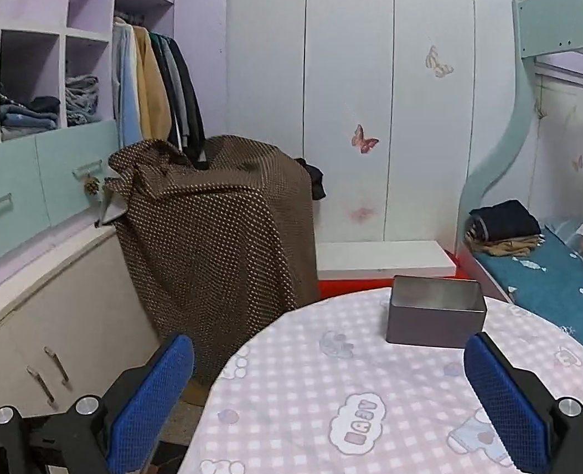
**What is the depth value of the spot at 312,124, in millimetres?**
1474mm

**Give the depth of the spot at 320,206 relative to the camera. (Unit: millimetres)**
1609mm

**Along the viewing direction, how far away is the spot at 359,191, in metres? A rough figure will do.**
1.56m

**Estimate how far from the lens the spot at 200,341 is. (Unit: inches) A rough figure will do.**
40in

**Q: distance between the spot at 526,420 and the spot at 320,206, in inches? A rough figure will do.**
62in

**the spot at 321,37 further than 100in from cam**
No

